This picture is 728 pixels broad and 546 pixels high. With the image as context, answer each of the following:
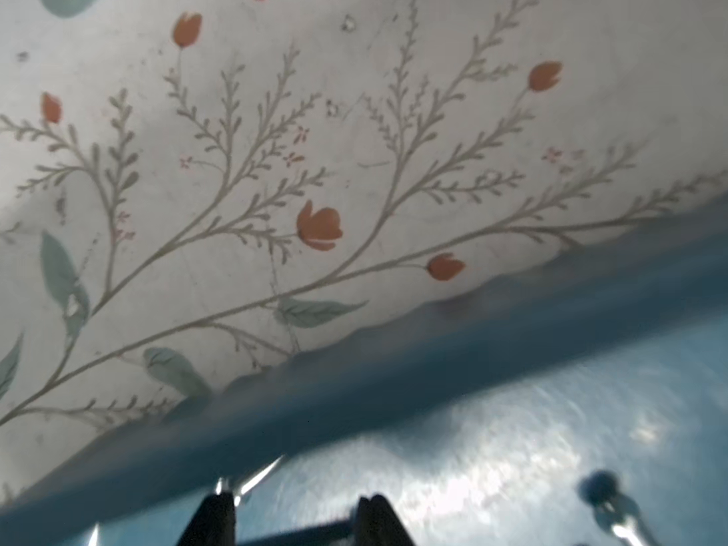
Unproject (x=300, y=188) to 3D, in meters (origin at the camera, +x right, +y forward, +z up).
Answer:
(-0.017, 0.115, 0.021)

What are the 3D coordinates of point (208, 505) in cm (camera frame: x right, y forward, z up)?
(-2.8, 7.8, -3.9)

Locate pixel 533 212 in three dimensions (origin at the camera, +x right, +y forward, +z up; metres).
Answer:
(0.039, 0.115, 0.014)

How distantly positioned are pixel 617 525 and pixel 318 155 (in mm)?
110

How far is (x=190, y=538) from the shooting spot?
70 millimetres

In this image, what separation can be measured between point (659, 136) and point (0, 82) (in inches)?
6.65

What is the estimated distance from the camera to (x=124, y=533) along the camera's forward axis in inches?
4.78

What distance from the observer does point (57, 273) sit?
0.119 m

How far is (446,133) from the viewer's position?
0.112 m

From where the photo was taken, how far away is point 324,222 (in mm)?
116

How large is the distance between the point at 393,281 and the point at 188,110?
6.8 centimetres

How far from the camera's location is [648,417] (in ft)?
0.374

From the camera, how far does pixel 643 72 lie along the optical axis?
10.9 centimetres

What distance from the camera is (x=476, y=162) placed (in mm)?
113

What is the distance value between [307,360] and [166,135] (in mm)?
67

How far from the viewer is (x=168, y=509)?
0.120 meters

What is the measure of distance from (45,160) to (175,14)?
53 mm

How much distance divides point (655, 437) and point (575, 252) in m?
0.043
